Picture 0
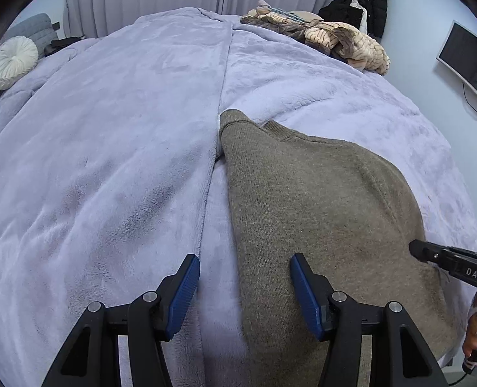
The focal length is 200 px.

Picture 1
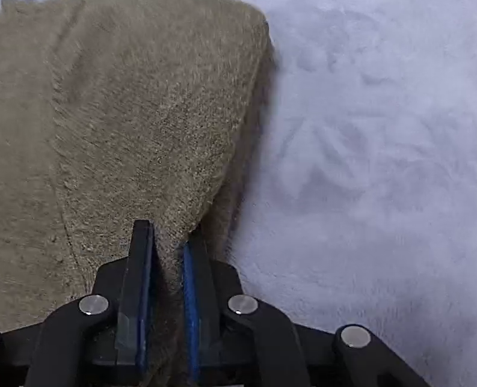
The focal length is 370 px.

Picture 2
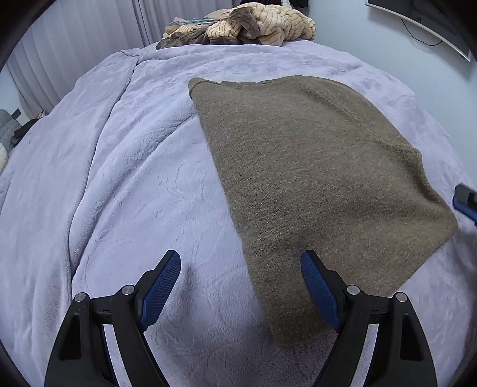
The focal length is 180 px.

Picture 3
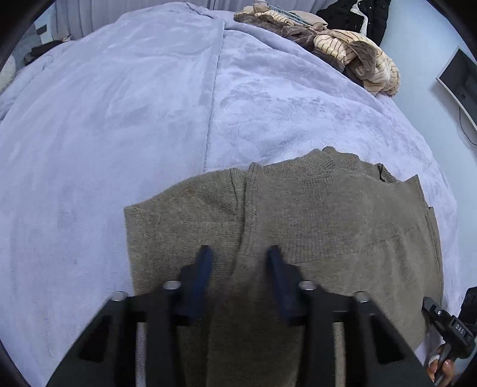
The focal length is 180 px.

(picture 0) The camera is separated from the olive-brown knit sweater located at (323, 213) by 13.8 centimeters.
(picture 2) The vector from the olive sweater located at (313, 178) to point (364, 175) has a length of 4.7 centimeters.
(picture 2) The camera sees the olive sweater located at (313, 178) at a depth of 12.3 centimeters.
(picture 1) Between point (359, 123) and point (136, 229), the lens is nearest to point (136, 229).
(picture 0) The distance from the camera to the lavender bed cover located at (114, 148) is 19.9 centimeters.
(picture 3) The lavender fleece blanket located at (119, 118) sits 15.7 centimeters from the camera.
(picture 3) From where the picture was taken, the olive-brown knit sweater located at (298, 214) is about 13.2 centimeters away.
